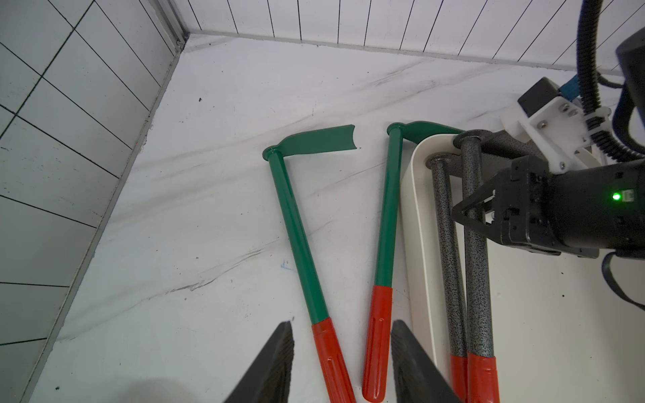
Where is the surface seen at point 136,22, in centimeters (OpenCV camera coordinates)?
(-32.7, -28.1, 37.7)

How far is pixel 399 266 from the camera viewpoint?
0.298 m

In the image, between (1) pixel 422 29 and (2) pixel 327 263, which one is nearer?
(2) pixel 327 263

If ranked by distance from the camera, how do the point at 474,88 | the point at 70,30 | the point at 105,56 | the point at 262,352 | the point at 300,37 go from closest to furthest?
the point at 262,352 → the point at 70,30 → the point at 105,56 → the point at 474,88 → the point at 300,37

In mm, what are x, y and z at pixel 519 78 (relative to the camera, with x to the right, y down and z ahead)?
(369, -231, 446)

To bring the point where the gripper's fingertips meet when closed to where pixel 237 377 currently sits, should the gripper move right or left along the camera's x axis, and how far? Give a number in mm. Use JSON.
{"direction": "left", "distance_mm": 104}

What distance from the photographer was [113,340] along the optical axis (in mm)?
253

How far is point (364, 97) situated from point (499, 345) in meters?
0.387

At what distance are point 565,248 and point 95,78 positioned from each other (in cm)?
57.3

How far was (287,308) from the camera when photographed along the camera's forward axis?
0.897 feet

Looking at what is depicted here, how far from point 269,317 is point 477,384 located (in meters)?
0.224

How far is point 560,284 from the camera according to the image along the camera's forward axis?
0.985 feet

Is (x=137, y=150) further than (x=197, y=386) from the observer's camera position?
Yes

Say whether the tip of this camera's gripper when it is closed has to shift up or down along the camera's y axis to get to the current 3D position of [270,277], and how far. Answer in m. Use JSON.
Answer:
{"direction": "down", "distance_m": 0.038}

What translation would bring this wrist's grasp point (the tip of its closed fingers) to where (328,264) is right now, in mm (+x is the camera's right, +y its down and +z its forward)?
(-5, 25, 199)

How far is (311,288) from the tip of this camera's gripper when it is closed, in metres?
0.177

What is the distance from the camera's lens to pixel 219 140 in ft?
1.157

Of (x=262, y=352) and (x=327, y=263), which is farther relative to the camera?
(x=327, y=263)

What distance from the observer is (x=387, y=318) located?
10.20 inches

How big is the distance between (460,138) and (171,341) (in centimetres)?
40.9

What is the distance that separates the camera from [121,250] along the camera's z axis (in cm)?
28.7

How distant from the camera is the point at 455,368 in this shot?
24.0cm

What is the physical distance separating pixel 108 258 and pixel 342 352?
30.9 centimetres

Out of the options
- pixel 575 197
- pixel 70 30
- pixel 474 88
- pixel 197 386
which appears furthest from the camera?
pixel 474 88

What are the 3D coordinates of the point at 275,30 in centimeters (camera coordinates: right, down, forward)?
(-11.4, -32.3, 45.1)

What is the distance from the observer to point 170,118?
0.363m

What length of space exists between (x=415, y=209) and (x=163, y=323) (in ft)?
1.049
